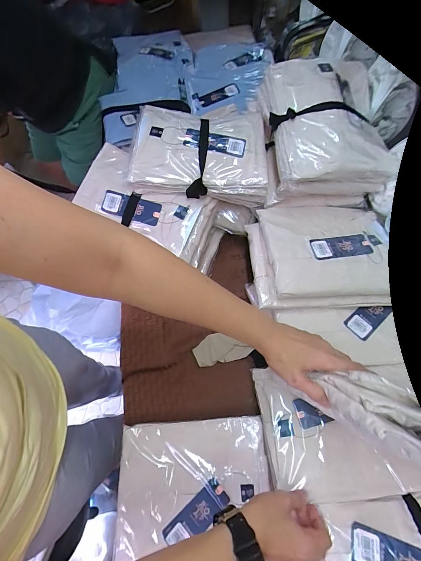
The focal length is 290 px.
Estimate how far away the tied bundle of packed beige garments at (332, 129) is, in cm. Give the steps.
Opposite edges: (328, 62), (329, 204)
Real span ~ 29.4 cm
Span in the image = sqrt((329 - 328)**2 + (204 - 62)**2) = 142 px
Distance = focal length * real span / span in the image = 290 * 29.4 / 142 = 60.0 cm
